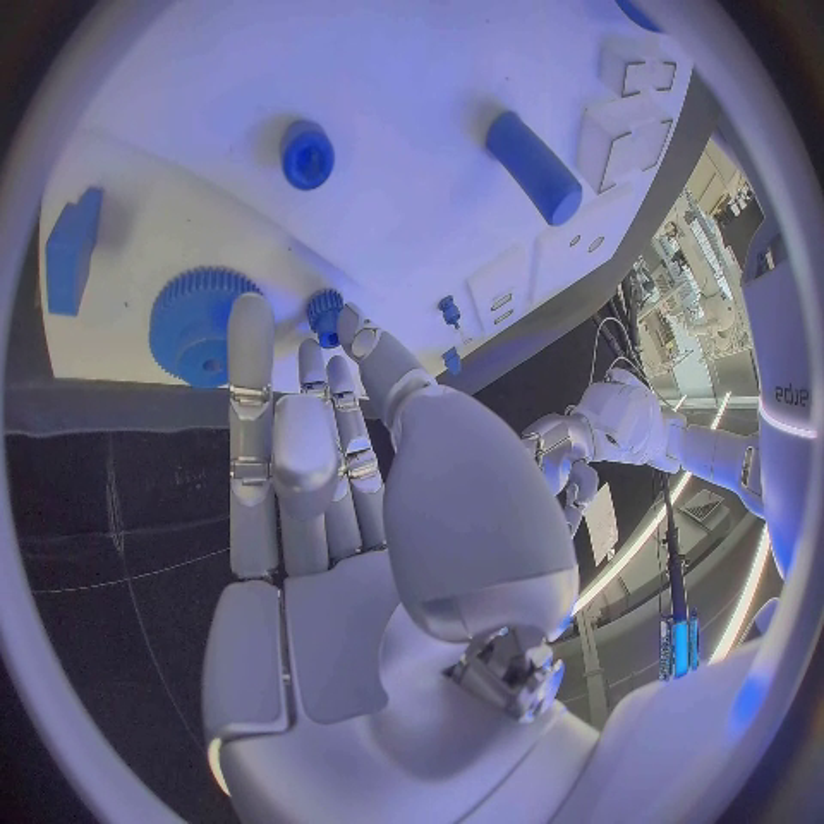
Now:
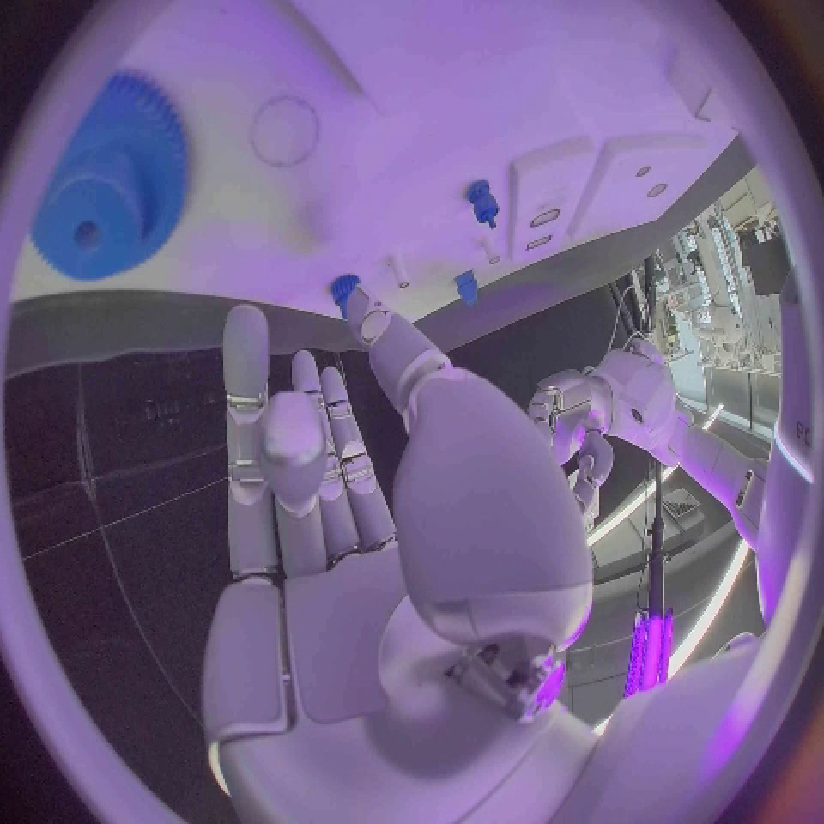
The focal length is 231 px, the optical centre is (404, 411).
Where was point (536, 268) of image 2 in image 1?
[509, 331]
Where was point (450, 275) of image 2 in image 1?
[437, 353]
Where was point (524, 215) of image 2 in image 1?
[483, 306]
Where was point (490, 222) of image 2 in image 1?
[455, 324]
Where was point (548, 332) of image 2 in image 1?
[537, 377]
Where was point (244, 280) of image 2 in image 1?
[285, 383]
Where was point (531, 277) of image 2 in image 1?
[507, 338]
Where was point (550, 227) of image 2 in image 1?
[508, 305]
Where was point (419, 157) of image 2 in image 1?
[401, 296]
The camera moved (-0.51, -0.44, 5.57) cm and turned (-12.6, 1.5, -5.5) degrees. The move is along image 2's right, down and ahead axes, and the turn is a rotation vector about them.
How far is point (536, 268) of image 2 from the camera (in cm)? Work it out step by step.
Match in image 1: (509, 331)
Lens distortion: too large to triangulate
Depth by eye ≈ 25.6 cm
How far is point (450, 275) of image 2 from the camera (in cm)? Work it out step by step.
Match in image 1: (437, 353)
Lens distortion: too large to triangulate
Depth by eye ≈ 21.0 cm
